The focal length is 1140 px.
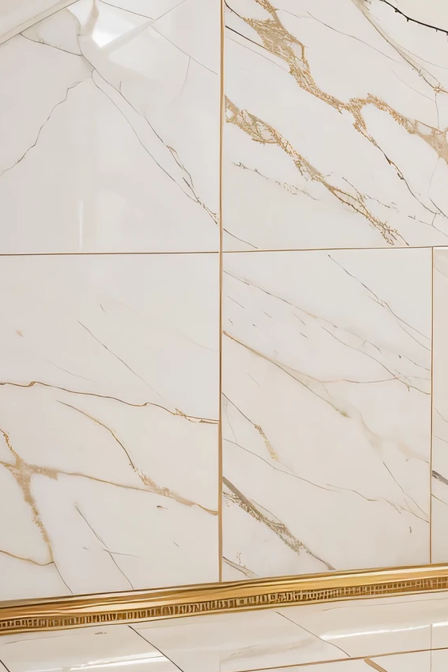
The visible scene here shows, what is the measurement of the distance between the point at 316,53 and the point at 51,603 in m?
1.45

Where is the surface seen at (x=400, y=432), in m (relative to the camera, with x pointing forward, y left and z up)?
(2.94, -0.45, -0.25)

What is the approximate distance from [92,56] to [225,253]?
0.56m

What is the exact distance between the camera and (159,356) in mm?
2697

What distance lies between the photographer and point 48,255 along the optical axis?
8.48 ft

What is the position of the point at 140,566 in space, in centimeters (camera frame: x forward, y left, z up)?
(273, 20, -55)

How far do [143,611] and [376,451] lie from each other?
0.71m

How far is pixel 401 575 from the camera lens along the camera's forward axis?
2.96 metres

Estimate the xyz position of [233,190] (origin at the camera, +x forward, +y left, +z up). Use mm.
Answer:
(2726, -22, 347)

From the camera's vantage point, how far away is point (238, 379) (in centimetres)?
278

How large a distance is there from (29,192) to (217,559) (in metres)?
0.99

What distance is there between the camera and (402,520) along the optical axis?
295 centimetres

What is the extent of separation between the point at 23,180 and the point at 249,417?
0.79 meters

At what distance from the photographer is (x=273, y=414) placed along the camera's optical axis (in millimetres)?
2819

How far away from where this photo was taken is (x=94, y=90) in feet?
8.46

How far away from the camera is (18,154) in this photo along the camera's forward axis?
254 centimetres

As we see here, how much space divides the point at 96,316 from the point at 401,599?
1.06m

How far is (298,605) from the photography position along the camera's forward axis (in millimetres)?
2850
